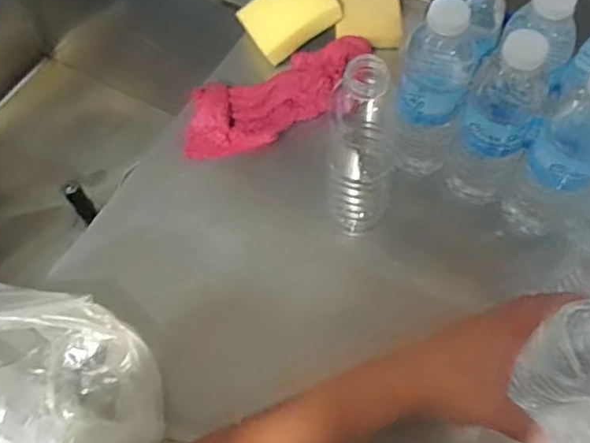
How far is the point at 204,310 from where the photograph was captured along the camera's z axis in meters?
0.597

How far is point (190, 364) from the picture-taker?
1.898 feet

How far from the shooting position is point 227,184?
616 millimetres

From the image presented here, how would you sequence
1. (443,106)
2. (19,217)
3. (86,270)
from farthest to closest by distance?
(19,217) → (86,270) → (443,106)

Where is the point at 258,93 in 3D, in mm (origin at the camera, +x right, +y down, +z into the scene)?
(-36, -138, 626)

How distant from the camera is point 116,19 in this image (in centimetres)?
108.0

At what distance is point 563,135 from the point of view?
0.450 meters

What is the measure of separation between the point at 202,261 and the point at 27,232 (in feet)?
1.956

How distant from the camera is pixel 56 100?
1093mm

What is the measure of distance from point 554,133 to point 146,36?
0.848 m

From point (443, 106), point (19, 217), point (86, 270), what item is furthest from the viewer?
point (19, 217)

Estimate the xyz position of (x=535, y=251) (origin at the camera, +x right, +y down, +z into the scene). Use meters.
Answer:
(0.240, 0.029, 0.554)

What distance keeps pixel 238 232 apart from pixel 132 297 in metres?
0.119

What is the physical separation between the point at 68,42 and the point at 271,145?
663mm

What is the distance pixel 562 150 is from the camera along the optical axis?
453mm

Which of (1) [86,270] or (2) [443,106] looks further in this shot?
(1) [86,270]

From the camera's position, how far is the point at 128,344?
0.520 metres

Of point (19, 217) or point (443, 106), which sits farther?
point (19, 217)

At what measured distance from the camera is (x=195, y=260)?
0.603 meters

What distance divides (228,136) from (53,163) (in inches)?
23.10

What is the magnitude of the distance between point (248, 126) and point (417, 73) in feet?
0.717

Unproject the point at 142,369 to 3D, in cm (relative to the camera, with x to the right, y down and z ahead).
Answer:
(-12.5, 12.4, 51.2)
